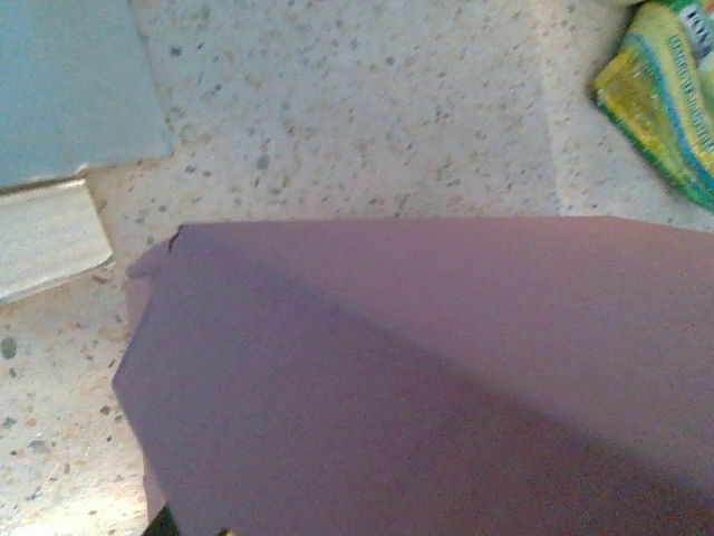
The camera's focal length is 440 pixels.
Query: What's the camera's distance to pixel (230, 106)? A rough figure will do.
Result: 0.13 m.
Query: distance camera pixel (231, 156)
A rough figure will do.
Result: 0.13 m.
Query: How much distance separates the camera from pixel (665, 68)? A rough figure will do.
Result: 0.21 m.
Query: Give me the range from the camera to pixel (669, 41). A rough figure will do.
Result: 0.21 m.
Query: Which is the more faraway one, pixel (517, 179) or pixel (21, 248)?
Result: Pixel (517, 179).
